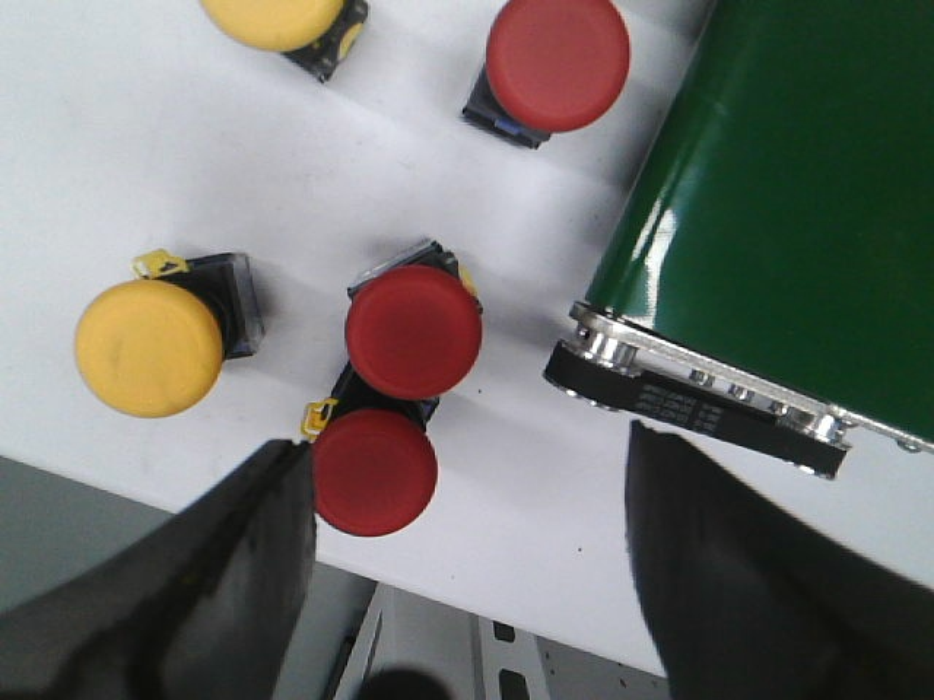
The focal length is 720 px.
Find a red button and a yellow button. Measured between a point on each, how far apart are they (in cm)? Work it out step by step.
Red button: at (556, 51), depth ≈ 18.9 cm
Yellow button: at (148, 339), depth ≈ 19.5 cm
Offset across the image ≈ 13.3 cm
Depth offset = 19.5 − 18.9 = 0.6 cm
Straight-line distance = √(offset across the image² + depth offset²) = √(13.3² + 0.6²) = 13.3 cm
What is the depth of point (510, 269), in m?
0.276
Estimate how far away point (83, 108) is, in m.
0.252
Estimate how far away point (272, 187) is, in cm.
26.3
